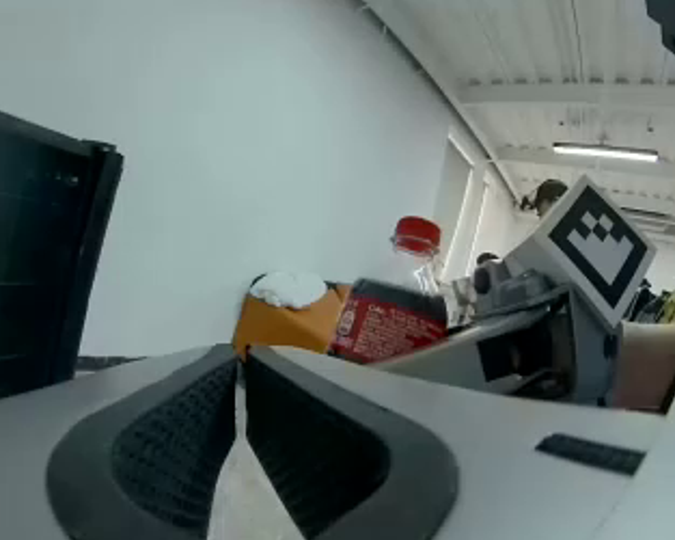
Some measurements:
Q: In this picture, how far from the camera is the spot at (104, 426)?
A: 0.2 ft.
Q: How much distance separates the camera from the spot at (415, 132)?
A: 9.9 ft.
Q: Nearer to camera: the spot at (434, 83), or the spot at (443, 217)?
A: The spot at (434, 83).
